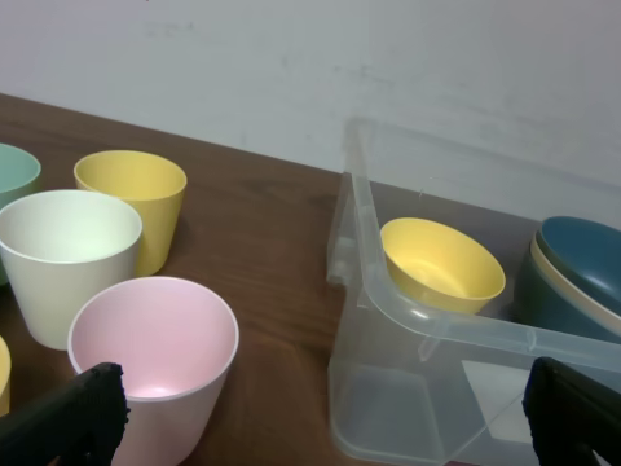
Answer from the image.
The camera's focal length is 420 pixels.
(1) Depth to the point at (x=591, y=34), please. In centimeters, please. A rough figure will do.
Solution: About 51 cm.
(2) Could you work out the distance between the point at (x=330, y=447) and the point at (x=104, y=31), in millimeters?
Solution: About 538 mm.
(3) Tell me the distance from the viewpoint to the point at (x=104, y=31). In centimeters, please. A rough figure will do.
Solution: About 52 cm.
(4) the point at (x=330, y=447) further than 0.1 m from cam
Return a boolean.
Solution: True
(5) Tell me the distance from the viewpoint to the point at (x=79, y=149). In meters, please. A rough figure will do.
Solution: About 0.49 m.
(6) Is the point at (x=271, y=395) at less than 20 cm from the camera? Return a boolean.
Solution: False
